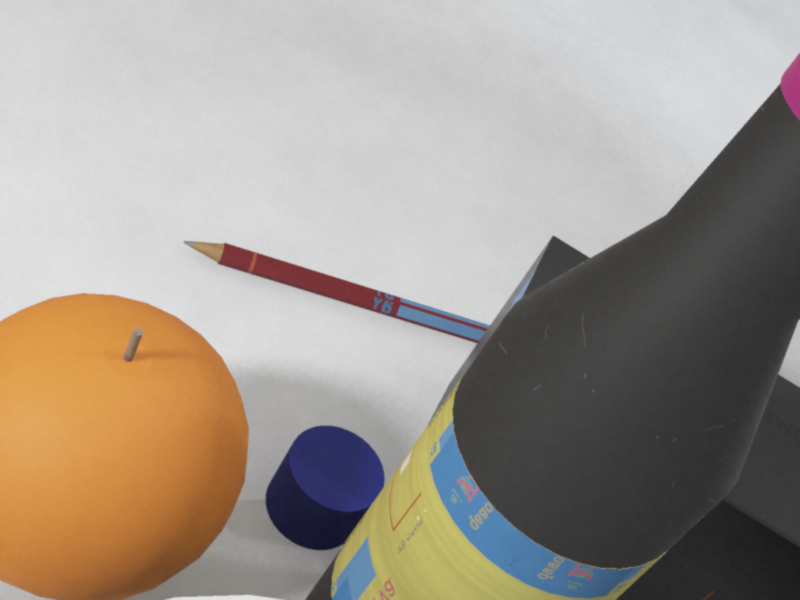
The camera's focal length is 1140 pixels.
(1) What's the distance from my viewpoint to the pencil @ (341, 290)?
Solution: 42.8 cm
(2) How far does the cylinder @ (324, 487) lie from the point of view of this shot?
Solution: 34.2 cm
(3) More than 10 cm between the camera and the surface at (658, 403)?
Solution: yes
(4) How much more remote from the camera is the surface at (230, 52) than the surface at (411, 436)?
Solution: 11.1 cm
